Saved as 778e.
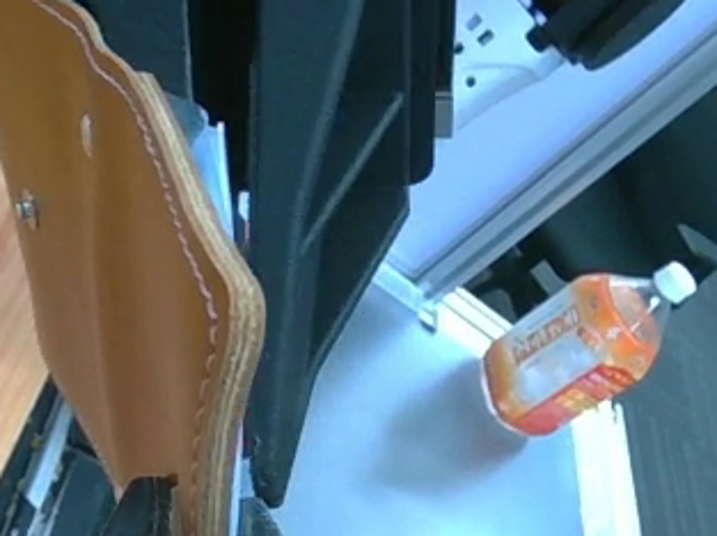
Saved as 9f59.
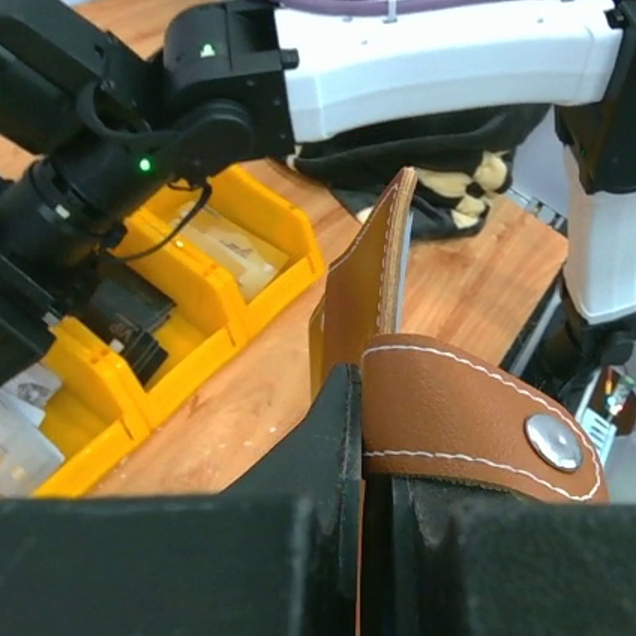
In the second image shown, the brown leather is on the right.
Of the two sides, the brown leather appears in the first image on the left.
